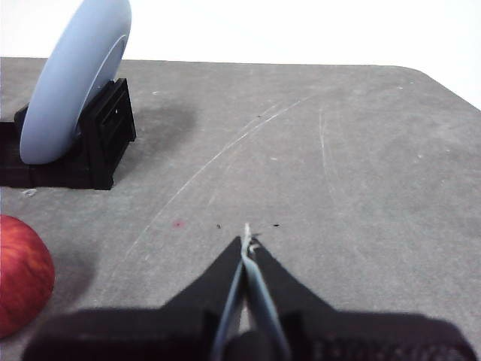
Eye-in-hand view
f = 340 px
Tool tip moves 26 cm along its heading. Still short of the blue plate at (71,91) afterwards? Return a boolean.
False
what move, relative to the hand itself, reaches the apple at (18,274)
13.0 cm to the left / 4.8 cm down / 4.6 cm forward
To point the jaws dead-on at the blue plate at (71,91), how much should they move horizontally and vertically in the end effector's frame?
13.8 cm to the left / 4.0 cm up
